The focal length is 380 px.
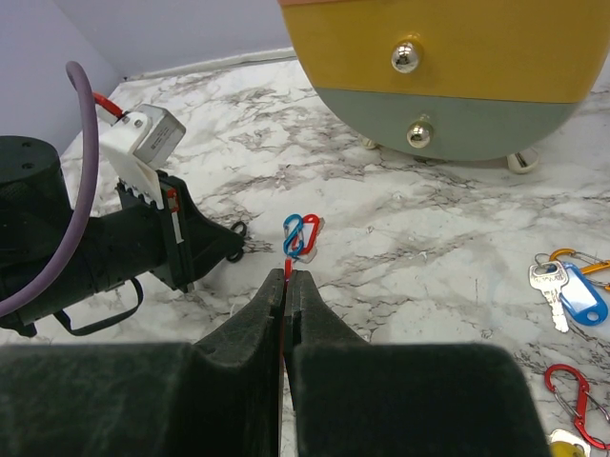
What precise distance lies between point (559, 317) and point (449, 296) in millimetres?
75

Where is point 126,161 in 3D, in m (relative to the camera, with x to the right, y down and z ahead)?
(-0.132, -0.050, 0.273)

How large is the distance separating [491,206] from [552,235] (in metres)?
0.053

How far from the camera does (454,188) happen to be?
352 millimetres

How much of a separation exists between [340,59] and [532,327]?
0.254m

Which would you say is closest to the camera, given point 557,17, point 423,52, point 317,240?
point 557,17

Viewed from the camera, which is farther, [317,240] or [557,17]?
[317,240]

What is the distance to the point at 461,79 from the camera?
26.8 centimetres

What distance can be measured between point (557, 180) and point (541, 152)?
0.111ft

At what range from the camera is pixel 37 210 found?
22.0 cm

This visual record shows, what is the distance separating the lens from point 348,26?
0.916 ft

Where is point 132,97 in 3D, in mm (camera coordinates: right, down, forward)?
(-342, -261, 731)

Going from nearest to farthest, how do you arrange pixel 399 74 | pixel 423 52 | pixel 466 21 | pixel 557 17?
pixel 557 17, pixel 466 21, pixel 423 52, pixel 399 74

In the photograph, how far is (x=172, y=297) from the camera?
16.19 inches

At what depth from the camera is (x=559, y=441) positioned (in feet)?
0.747

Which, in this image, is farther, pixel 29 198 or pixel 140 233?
pixel 140 233

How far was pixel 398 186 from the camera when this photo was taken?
37.7cm

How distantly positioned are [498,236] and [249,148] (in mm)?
326

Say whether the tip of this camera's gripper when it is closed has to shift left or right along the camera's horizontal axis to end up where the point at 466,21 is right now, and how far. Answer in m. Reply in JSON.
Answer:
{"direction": "right", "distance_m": 0.107}

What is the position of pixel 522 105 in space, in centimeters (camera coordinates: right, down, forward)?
(15.2, -8.8, 26.2)

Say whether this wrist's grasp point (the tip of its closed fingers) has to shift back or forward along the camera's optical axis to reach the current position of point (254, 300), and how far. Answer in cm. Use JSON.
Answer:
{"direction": "back", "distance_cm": 4.1}

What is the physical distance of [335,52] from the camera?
30.6 cm

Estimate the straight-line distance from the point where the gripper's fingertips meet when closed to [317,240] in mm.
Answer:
231

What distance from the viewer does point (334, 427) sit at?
0.097 feet

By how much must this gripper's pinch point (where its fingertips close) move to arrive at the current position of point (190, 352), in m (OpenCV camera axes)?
(-0.004, -0.007, -0.116)

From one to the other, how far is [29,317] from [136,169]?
123mm

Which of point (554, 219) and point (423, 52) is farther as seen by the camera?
point (554, 219)
